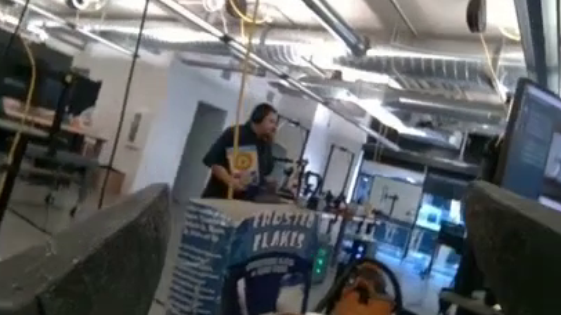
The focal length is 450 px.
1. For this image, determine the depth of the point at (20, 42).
2.45 m.
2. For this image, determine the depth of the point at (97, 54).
5.27 m.
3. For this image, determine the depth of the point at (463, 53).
4.48 m.
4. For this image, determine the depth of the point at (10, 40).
2.43 m.
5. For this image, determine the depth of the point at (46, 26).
5.04 m.
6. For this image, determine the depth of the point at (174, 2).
4.69 m.
